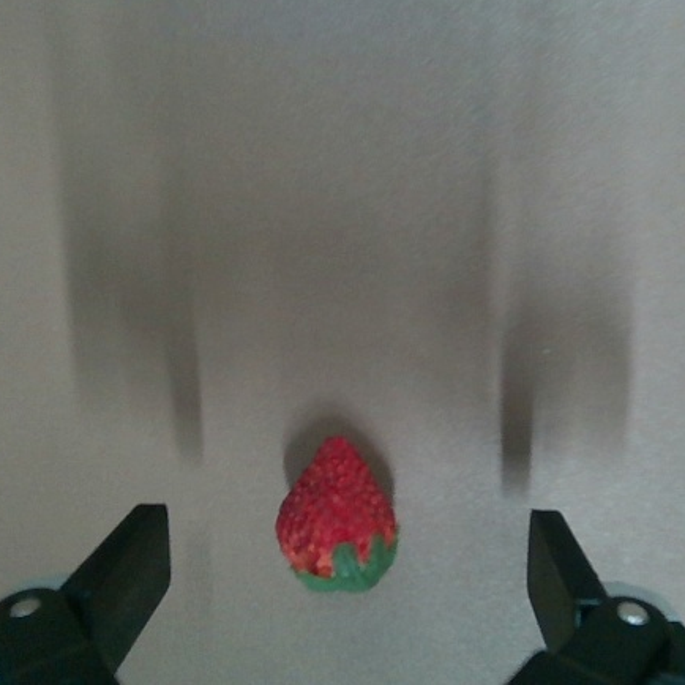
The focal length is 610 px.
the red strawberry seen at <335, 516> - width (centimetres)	2.9
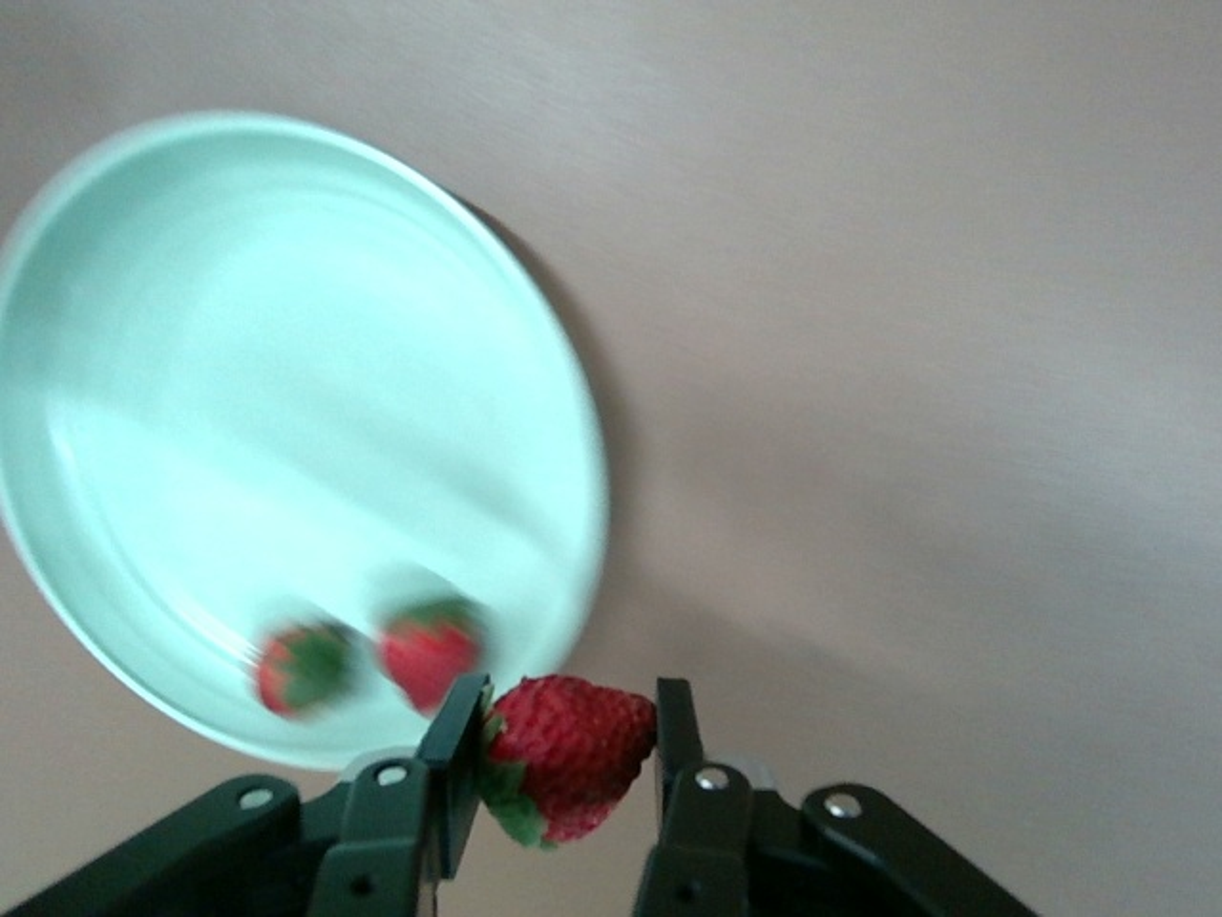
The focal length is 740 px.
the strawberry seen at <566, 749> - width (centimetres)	2.9
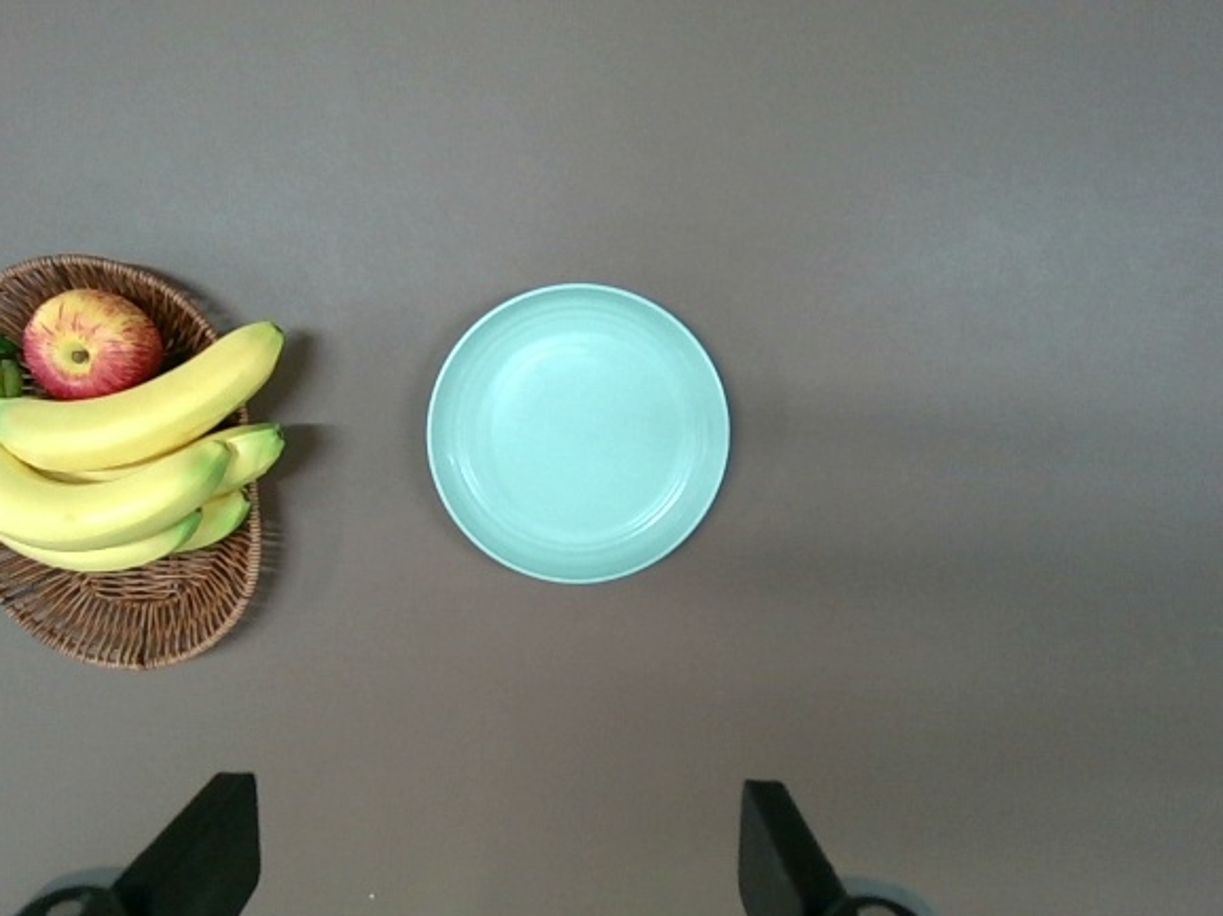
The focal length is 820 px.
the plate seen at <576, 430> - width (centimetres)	20.2
